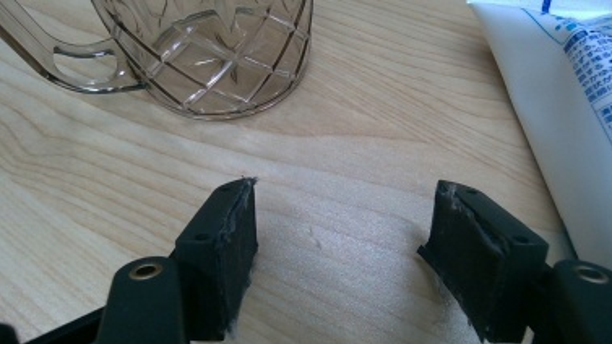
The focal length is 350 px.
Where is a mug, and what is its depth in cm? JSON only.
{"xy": [215, 52], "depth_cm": 10.6}
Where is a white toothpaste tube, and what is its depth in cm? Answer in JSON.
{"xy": [578, 55], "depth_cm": 10.8}
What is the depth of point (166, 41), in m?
0.101
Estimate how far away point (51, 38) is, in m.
0.123
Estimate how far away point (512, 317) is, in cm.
7.0
